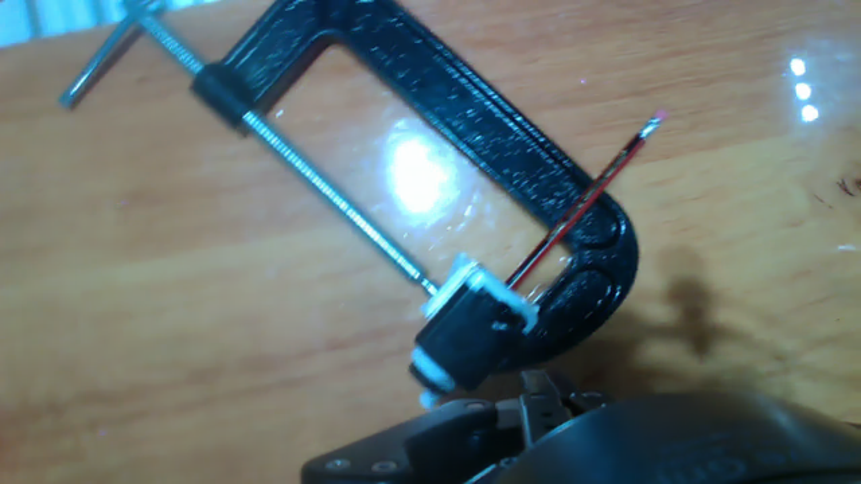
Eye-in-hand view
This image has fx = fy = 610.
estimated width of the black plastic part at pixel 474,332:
4.8 cm
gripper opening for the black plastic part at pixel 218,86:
2.7 cm
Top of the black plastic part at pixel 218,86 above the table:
2.6 cm
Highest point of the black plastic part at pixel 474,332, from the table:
8.2 cm
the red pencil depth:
38.9 cm
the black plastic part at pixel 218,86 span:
3.9 cm
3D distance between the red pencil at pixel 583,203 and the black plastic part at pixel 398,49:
15.6 cm
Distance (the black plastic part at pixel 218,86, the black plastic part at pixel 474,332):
22.3 cm
